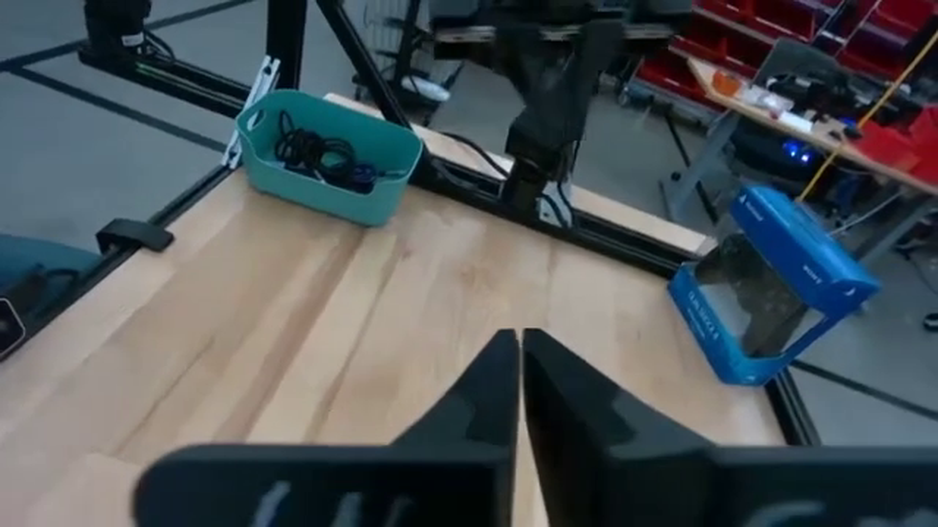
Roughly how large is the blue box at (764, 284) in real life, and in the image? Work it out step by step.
Actual span ≈ 18.5 cm
Edge pixels: (702, 347), (821, 228)
Apparent span = √((821 - 702)² + (347 - 228)²) = 168 px
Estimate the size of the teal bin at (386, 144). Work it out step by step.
Actual span ≈ 19.9 cm
Edge pixels: (238, 127), (405, 184)
Apparent span = √((405 - 238)² + (184 - 127)²) = 176 px
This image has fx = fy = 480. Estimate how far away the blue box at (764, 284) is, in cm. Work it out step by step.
Depth = focal length · actual span / apparent span = 480 · 18.5 / 168 = 52.9 cm
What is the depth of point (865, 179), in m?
3.090
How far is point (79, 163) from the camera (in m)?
1.567
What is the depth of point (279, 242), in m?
0.503
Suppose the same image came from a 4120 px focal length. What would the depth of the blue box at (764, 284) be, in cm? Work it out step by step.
Depth = focal length · actual span / apparent span = 4120 · 18.5 / 168 = 453.7 cm
